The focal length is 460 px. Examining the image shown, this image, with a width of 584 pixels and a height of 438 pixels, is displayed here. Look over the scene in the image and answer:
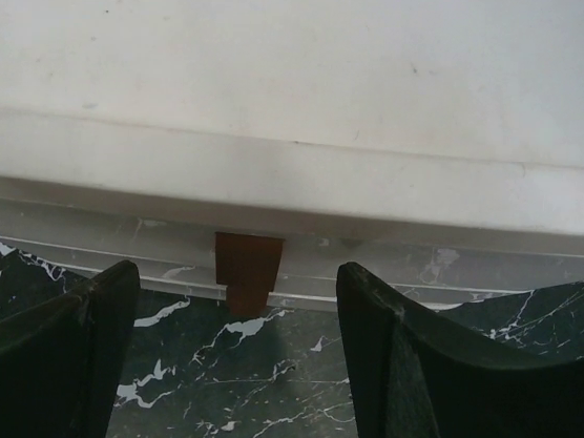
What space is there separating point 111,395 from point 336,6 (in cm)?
11.9

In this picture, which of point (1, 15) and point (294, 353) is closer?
point (1, 15)

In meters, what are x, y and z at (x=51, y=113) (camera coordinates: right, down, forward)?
(-0.059, -0.026, 0.106)

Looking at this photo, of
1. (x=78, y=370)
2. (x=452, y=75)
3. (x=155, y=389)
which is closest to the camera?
(x=78, y=370)

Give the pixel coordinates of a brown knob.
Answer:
(247, 268)

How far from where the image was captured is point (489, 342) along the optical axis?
85mm

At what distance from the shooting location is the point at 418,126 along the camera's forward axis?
11.6 centimetres

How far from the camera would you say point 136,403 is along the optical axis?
12.23 inches

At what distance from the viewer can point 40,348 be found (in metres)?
0.078

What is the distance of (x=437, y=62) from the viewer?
121mm

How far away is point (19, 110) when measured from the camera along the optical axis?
0.330 feet

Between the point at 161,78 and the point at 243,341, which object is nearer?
the point at 161,78

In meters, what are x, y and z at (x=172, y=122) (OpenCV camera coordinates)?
(-0.029, -0.024, 0.109)

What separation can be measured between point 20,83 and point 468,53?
0.378 ft

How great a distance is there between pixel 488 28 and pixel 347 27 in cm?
3.8

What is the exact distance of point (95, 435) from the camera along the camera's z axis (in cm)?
10.5

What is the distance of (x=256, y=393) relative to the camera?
0.321 metres

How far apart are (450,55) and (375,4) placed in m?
0.024
